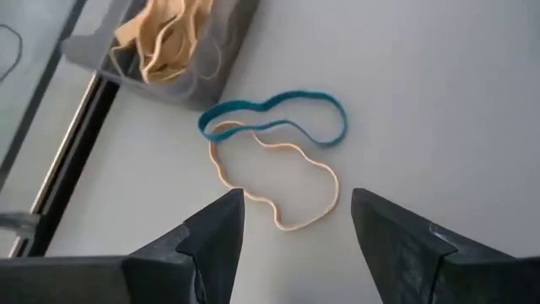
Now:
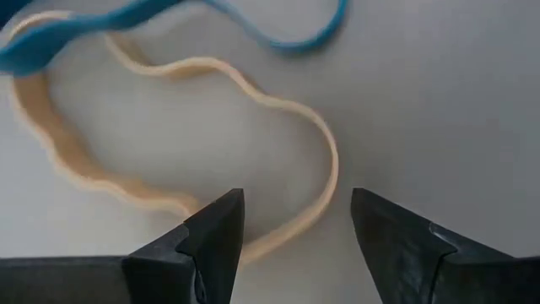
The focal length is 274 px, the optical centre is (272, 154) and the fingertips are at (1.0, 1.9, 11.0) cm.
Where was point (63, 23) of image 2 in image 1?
[241, 125]
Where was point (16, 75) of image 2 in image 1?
[211, 141]
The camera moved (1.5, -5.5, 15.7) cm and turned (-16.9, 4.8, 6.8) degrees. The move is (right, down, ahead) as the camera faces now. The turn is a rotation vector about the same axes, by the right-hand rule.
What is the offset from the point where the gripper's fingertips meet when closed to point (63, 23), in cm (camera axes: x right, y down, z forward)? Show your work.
Match in image 1: (241, 125)
Lens distortion: small
Without the rotation = (241, 125) rotated by (16.9, -4.8, -6.8) degrees = (205, 43)
Parallax in x = 205 - 63 = 142 px
Pixels from centre = 205 - 272 = -67 px
Depth = (focal length * move right - pixels from centre * move ahead) / parallax = (274 * 1.5 - (-67) * 15.7) / 142 = (411 - (-1051.9)) / 142 = 1462.9 / 142 = 10.3 cm
Right of the camera: about -8.0 cm
Down from the camera: about -5.0 cm
Offset = (right, down, depth) - fingertips = (-8.0, -5.0, 10.3) - (1.0, 1.9, 11.0) = (-9.0, -6.9, -0.7) cm
Between the fingers? no
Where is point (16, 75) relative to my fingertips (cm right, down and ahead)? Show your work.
Match in image 1: (211, 141)
Lens distortion: small
Without the rotation = (211, 141) rotated by (16.9, -4.8, -6.8) degrees = (176, 65)
Parallax in x = 176 - 16 = 160 px
Pixels from centre = 176 - 272 = -96 px
Depth = (focal length * move right - pixels from centre * move ahead) / parallax = (274 * 1.5 - (-96) * 15.7) / 160 = (411 - (-1507.2)) / 160 = 1918.2 / 160 = 12.0 cm
Right of the camera: about -11.4 cm
Down from the camera: about -3.5 cm
Offset = (right, down, depth) - fingertips = (-11.4, -3.5, 12.0) - (1.0, 1.9, 11.0) = (-12.4, -5.4, 1.0) cm
Between the fingers? no
